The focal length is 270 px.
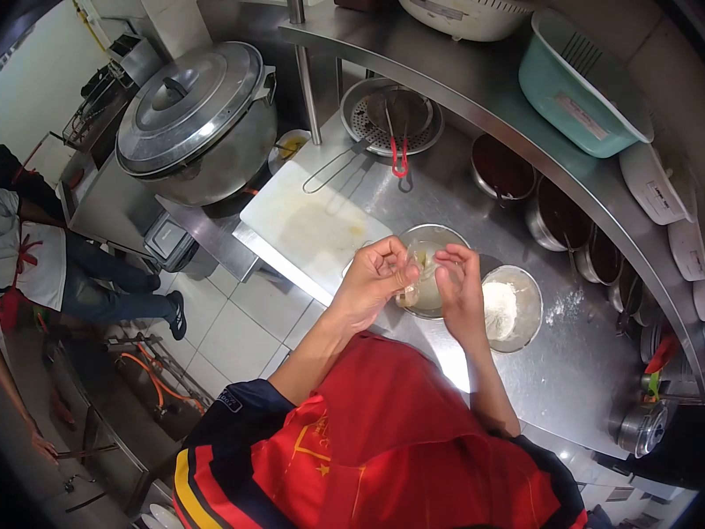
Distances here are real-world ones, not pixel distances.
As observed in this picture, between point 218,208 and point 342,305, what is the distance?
28.92 inches

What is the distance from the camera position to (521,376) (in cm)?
55.1

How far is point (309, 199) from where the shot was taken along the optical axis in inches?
24.56

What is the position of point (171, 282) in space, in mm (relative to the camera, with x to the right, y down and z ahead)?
(-1151, 129, 1442)

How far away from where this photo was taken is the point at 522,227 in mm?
611

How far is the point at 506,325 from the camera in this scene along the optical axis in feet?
1.773

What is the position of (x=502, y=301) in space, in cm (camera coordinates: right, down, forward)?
(35.0, 9.2, 56.5)

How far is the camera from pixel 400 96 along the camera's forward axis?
2.044ft

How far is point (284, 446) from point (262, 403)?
0.168 m

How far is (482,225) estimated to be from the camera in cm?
62.9

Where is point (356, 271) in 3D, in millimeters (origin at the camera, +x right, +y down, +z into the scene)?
(5, 8, 327)

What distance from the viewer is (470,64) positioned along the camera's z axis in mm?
319

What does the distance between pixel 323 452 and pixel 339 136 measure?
28.26 inches

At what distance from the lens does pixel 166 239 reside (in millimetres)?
1003

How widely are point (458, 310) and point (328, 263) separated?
0.334 m

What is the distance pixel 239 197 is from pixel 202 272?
870mm

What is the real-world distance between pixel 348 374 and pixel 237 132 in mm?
583

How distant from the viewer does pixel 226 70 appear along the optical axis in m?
0.501
